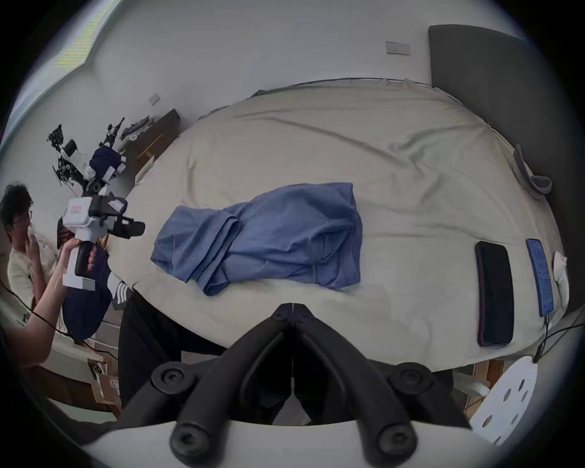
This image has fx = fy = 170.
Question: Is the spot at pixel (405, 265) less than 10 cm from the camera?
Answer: No.

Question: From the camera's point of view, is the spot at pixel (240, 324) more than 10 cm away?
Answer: Yes.

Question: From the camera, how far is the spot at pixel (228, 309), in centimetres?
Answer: 22.2 cm.

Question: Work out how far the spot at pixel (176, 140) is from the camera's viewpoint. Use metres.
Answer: 1.037 m.

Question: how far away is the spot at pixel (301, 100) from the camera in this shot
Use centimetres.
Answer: 66.3 cm.

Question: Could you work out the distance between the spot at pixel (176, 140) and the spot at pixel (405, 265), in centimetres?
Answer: 156.1 cm.

